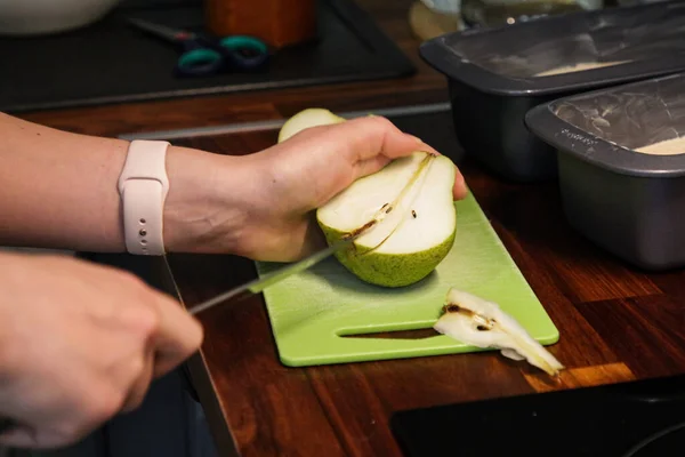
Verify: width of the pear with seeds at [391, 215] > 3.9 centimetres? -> Yes
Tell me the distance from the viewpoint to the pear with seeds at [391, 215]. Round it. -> Roughly 80 centimetres
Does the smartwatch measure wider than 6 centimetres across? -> No
